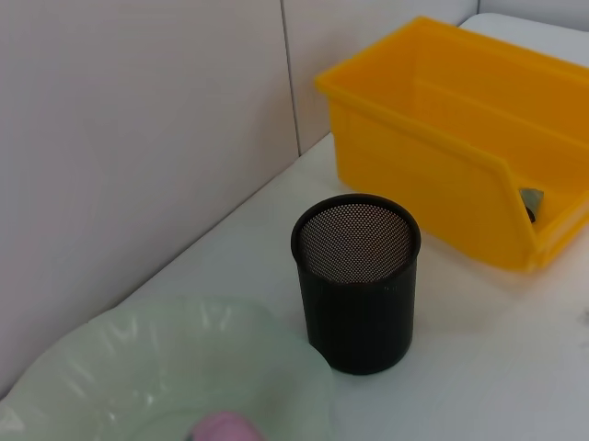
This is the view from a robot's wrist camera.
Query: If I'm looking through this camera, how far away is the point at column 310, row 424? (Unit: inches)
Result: I'd say 13.8 inches.
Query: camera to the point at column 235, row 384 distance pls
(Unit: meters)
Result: 0.399 meters.
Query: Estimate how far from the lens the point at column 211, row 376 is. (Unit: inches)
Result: About 15.8 inches from the camera.
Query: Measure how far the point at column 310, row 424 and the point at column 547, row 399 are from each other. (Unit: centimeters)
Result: approx 16.0 centimeters
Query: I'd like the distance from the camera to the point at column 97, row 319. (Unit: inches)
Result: Maybe 15.5 inches.
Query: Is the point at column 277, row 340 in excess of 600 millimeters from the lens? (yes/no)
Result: No
